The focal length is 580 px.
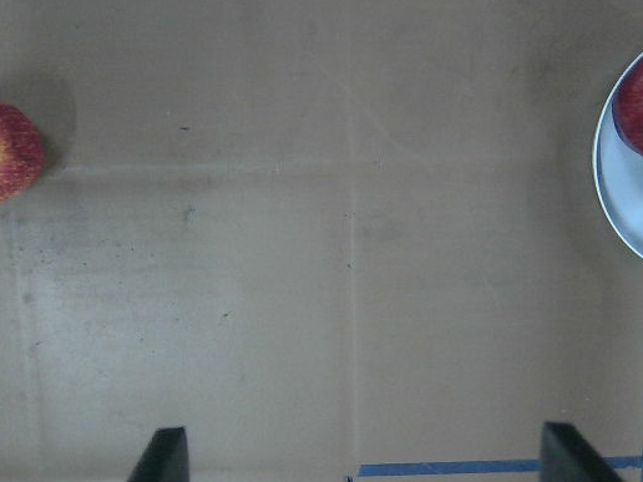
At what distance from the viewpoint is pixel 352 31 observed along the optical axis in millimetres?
406

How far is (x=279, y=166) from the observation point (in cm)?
42.0

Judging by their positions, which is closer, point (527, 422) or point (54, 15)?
point (54, 15)

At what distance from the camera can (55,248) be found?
42.8 cm

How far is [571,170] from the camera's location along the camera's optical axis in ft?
1.386

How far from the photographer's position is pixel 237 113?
414 mm

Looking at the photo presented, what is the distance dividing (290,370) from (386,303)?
0.294ft

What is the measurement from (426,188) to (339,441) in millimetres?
206

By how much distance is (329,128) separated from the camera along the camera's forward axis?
41.6 cm

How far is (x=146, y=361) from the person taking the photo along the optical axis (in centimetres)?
44.1

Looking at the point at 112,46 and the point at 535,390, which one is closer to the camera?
the point at 112,46

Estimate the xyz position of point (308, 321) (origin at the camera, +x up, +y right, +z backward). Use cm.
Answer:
(-6.1, -1.0, -43.8)

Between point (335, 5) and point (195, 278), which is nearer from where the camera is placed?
point (335, 5)

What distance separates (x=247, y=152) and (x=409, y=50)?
13.6cm

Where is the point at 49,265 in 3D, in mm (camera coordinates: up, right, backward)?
(-19, -203, -429)

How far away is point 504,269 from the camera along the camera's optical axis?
43.3 centimetres

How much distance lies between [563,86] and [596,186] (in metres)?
0.077

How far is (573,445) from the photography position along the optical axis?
0.132 m

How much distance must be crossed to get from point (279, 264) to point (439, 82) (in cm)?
17.5

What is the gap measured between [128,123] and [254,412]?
236 mm

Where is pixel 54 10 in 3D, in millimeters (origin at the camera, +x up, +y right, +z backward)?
(163, -188, -403)
